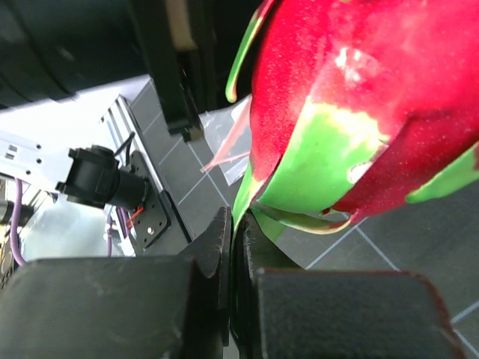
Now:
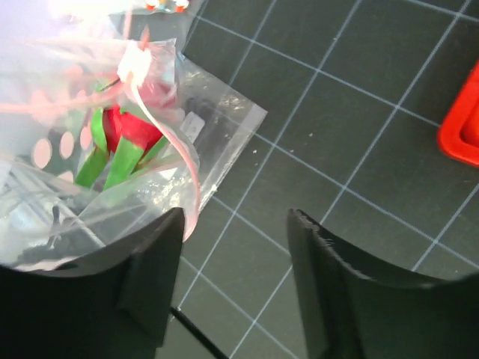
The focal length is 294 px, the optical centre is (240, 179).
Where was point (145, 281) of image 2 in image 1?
on the gripper
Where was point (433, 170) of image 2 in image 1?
out of view
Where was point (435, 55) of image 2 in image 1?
out of view
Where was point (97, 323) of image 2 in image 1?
on the gripper
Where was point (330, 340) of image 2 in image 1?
on the gripper
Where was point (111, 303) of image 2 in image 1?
on the gripper
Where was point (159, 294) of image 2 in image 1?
on the gripper
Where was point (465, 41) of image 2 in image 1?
out of view
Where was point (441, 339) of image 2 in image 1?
on the gripper
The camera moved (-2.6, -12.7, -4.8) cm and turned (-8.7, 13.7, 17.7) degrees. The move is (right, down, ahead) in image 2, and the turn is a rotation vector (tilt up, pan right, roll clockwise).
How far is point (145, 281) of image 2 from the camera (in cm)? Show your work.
In image 1: it moves with the camera, so can't triangulate
Estimated depth ≈ 8.7 cm
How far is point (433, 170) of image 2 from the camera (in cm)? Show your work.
In image 1: out of view, so can't triangulate
Estimated depth ≈ 31.2 cm
